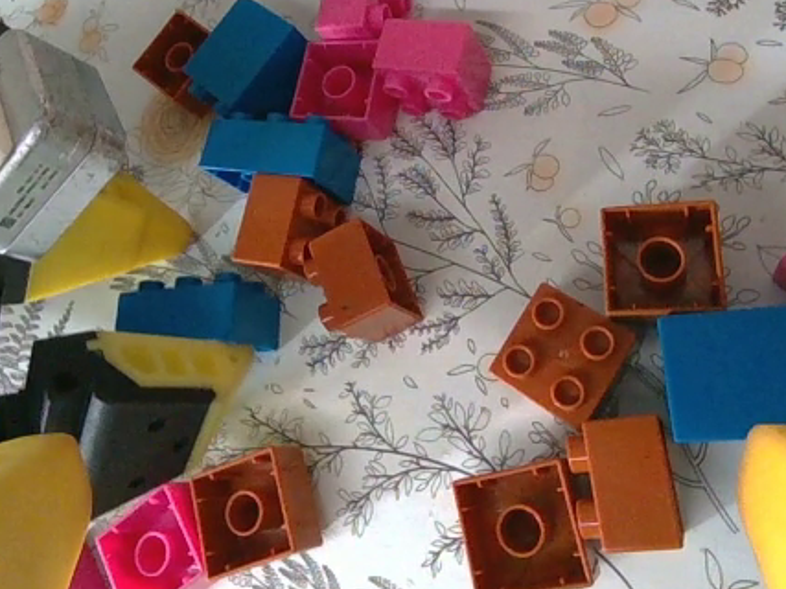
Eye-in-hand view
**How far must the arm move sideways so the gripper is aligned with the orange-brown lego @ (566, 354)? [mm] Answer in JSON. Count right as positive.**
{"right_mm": 46}

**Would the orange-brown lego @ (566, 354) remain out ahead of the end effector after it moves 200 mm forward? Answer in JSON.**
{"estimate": false}

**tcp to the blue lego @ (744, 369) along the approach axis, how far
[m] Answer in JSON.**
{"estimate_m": 0.072}

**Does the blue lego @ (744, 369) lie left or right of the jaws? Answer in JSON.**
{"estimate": "right"}

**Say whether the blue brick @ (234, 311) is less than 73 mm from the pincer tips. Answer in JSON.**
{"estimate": false}

